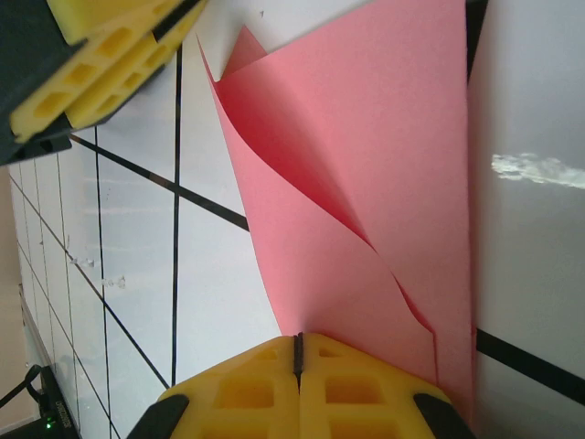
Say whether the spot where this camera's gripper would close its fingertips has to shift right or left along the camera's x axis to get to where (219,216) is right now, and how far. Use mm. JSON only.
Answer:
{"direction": "left", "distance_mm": 26}

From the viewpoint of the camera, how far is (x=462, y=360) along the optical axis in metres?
0.065

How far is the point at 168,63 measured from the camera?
132 mm

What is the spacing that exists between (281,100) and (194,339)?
10.4 centimetres

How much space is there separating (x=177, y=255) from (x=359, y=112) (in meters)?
0.102

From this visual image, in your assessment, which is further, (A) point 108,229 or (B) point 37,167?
(B) point 37,167

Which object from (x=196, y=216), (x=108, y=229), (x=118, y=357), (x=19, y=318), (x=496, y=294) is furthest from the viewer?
(x=19, y=318)

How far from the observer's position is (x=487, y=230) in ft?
0.199

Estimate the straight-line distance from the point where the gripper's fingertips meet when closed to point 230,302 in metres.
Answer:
0.038

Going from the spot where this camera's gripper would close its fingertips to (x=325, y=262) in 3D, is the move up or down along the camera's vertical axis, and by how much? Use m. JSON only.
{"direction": "up", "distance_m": 0.025}

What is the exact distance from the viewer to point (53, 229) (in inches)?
13.02

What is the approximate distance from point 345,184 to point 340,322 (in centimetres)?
3.2

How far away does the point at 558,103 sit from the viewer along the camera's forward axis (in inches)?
2.02

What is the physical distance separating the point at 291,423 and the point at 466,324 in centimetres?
3.5

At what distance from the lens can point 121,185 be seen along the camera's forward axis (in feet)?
0.605

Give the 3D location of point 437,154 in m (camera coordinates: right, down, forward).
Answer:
(0.026, -0.012, 0.064)

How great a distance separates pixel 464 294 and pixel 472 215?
1.4cm

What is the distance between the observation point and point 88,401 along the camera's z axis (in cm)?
31.8

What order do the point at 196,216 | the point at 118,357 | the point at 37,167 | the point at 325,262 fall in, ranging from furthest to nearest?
the point at 37,167 → the point at 118,357 → the point at 196,216 → the point at 325,262

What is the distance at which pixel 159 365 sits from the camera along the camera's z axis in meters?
0.179

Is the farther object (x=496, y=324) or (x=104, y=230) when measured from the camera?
(x=104, y=230)

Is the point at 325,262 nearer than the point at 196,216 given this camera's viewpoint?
Yes

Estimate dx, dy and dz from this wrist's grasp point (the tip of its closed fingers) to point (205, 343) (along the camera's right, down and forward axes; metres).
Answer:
(-0.036, 0.012, 0.047)

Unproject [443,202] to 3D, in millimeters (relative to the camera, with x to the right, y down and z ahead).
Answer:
(27, -4, 64)

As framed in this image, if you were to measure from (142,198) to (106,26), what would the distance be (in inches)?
3.96

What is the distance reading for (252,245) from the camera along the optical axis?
0.360 feet

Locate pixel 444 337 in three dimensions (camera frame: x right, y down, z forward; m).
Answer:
(0.029, 0.021, 0.067)
